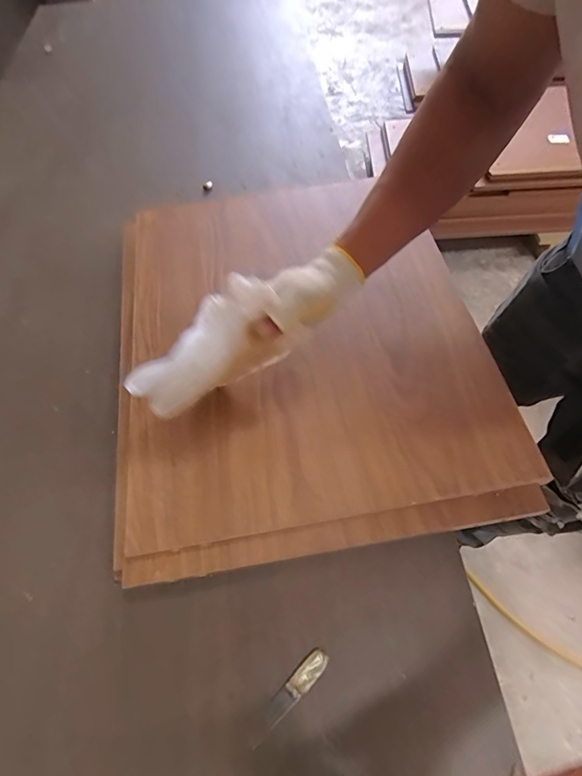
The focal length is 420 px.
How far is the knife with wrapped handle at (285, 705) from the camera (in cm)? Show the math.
Opposite edges: (325, 653), (250, 743)
Physical size ≈ 12.0 cm
Apparent size = sqrt((325 - 250)^2 + (743 - 653)^2) = 117 px
Depth = focal length * physical size / apparent size = 420 * 12.0 / 117 = 43.1 cm
